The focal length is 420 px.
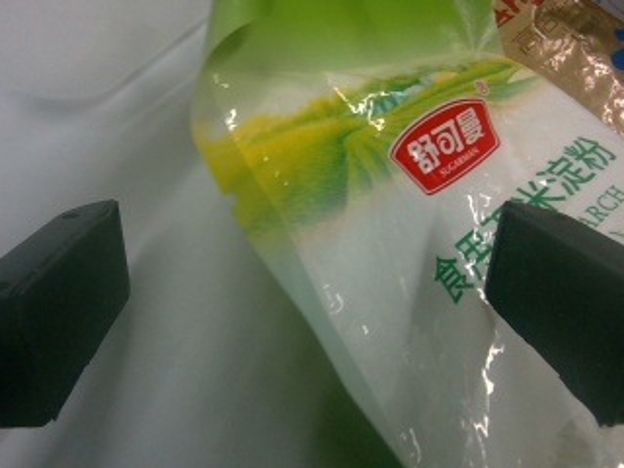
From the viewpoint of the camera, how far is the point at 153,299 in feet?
0.332

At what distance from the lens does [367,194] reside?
108 mm

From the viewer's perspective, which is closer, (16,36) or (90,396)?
(90,396)

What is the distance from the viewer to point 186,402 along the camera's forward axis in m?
0.094

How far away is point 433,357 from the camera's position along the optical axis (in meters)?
0.099

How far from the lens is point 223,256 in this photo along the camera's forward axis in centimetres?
11.2

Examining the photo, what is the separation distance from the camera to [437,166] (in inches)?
4.47

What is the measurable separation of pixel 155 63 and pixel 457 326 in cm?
11.6

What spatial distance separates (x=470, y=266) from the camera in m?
0.101

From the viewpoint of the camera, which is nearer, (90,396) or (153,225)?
(90,396)

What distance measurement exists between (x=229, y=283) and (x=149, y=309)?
0.021 metres

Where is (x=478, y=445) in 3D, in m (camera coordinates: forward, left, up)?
(0.099, -0.038, -0.048)

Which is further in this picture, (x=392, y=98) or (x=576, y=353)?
(x=392, y=98)

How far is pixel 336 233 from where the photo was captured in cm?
10.4

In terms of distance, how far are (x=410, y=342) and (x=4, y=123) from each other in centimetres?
11.8

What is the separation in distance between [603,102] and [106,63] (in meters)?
0.177

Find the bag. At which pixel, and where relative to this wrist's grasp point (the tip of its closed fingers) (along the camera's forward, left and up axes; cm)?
[414, 242], offset (0.0, -2.9, -0.7)

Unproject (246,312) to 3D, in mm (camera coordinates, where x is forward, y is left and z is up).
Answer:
(108, 17, -20)
